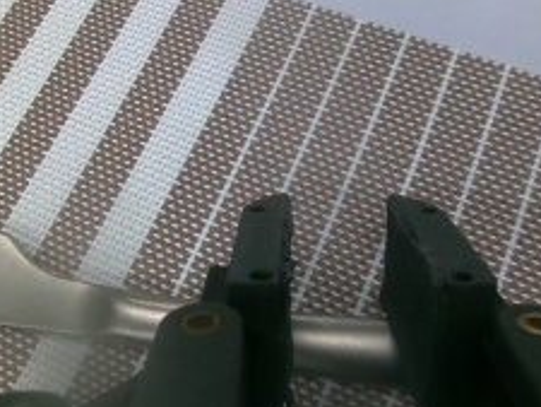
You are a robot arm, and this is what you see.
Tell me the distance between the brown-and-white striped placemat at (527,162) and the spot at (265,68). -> 6.6 centimeters.
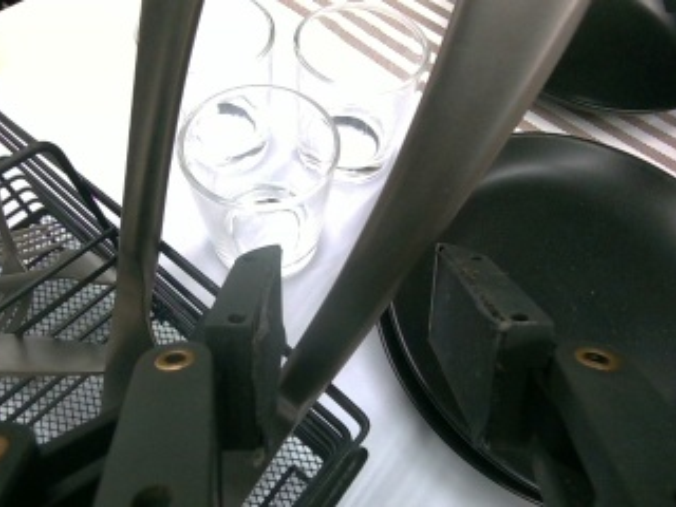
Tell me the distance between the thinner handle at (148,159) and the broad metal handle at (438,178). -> 7.7 centimeters.
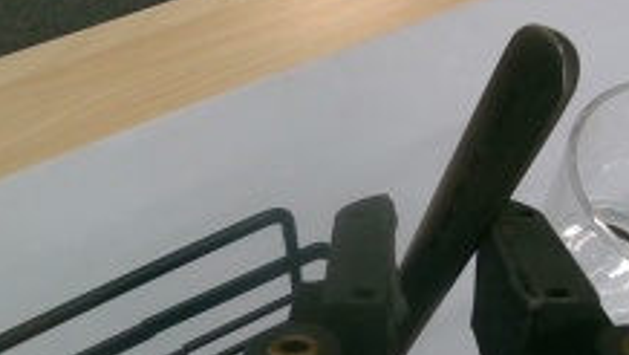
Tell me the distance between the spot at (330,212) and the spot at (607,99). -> 12.6 centimeters.
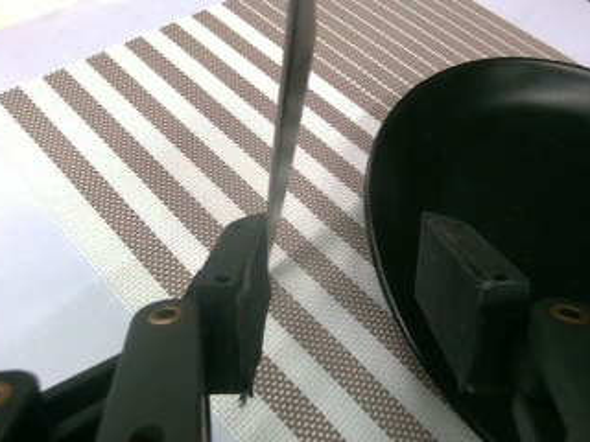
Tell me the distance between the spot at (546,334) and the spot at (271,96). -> 18.1 centimeters.
